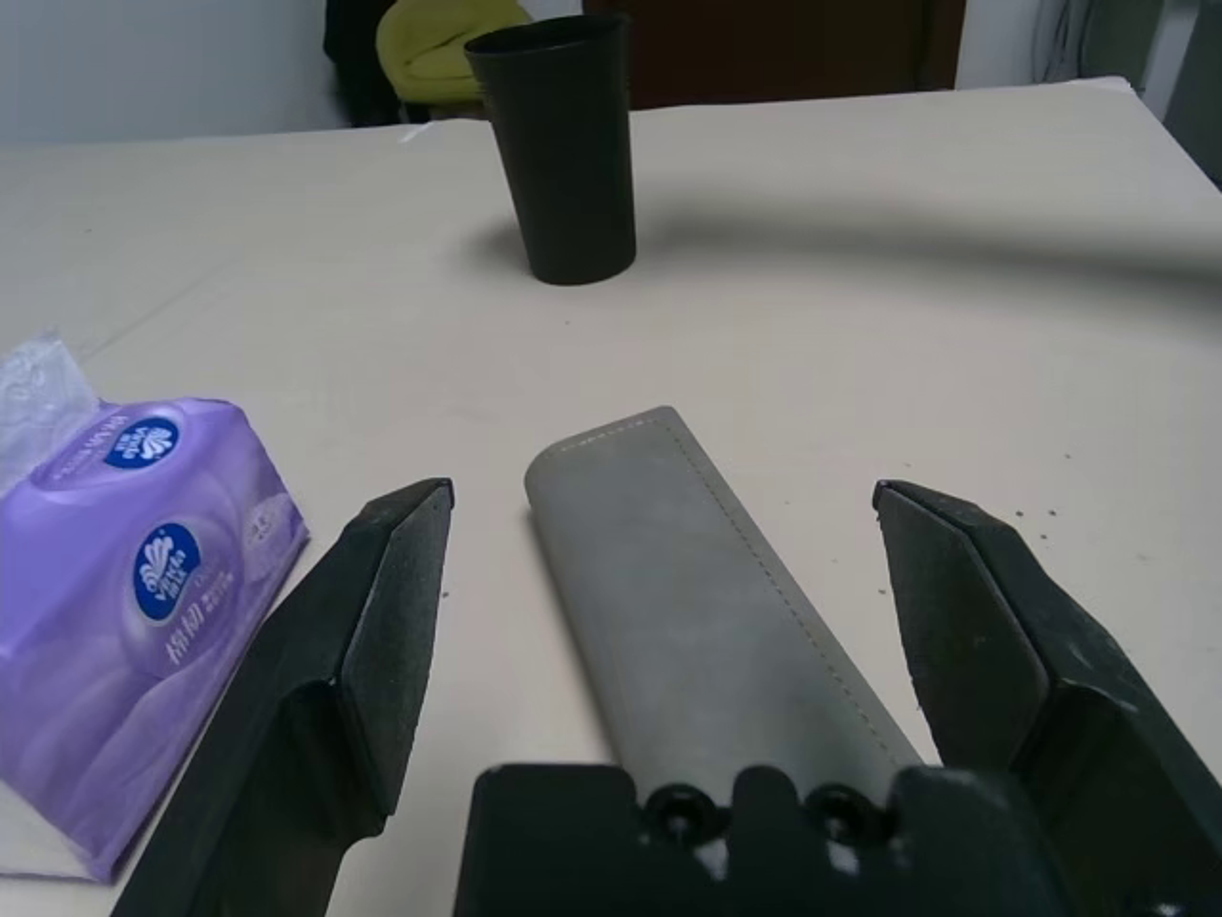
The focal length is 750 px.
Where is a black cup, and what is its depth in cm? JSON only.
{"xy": [554, 75], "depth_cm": 33.7}
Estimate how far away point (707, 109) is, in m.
0.658
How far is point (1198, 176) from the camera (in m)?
0.414
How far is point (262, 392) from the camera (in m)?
0.364
